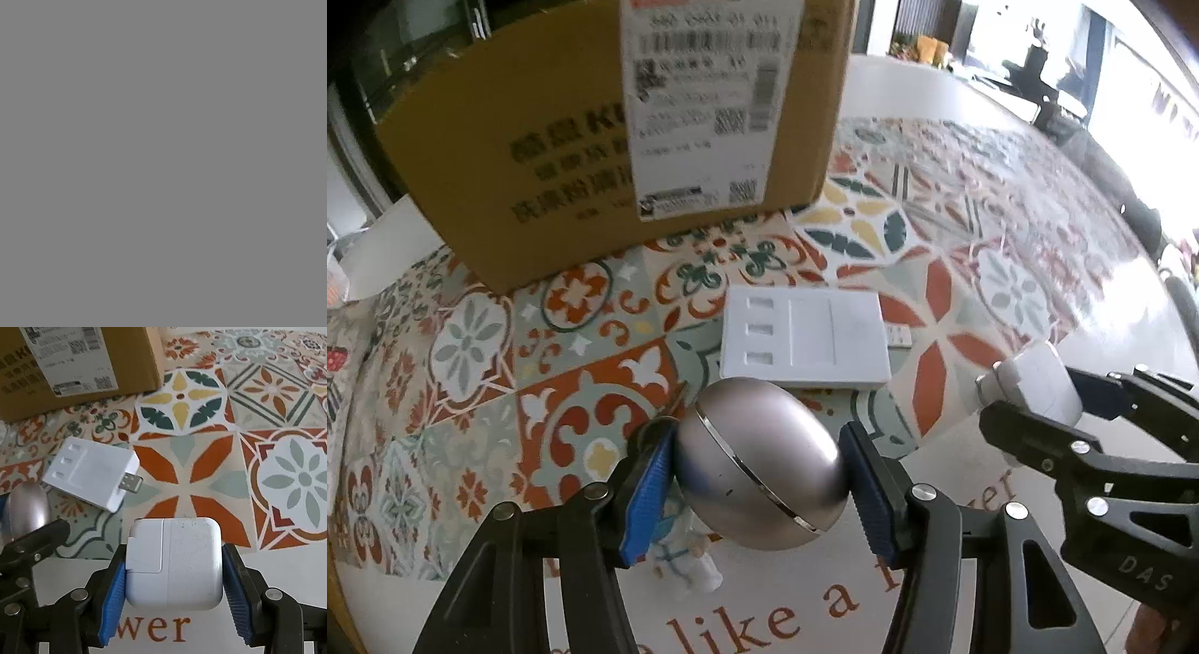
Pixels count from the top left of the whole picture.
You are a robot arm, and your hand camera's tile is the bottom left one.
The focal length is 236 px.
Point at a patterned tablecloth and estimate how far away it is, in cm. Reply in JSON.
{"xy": [298, 475], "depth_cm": 16.0}
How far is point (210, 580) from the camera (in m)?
0.096
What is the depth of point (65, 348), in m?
0.167
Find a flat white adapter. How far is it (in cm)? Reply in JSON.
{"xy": [93, 470], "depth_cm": 17.3}
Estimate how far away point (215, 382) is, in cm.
21.9
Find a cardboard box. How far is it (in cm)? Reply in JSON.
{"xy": [65, 341], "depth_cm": 15.9}
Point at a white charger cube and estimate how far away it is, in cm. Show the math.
Location: (174, 562)
Edge pixels: (124, 566), (222, 564)
Apparent size = √((222 - 124)² + (566 - 564)²) = 98 px
Real size ≈ 4.4 cm
Depth = focal length × real size / apparent size = 236 × 4.4 / 98 = 10.6 cm
